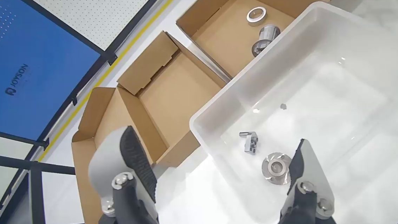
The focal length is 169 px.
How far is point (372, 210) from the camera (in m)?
0.22
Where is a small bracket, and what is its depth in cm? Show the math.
Location: (250, 142)
Edge pixels: (248, 131), (248, 153)
Apparent size = 153 - 131 = 22 px
Physical size: about 4.0 cm
Depth = focal length * physical size / apparent size = 169 * 4.0 / 22 = 30.7 cm
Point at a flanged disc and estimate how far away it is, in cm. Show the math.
Location: (275, 168)
Edge pixels: (274, 184), (277, 152)
Apparent size = sqrt((277 - 274)^2 + (184 - 152)^2) = 32 px
Physical size: about 5.5 cm
Depth = focal length * physical size / apparent size = 169 * 5.5 / 32 = 29.0 cm
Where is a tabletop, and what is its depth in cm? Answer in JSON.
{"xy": [196, 192], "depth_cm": 35.7}
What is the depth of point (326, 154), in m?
0.27
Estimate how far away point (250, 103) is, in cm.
34.9
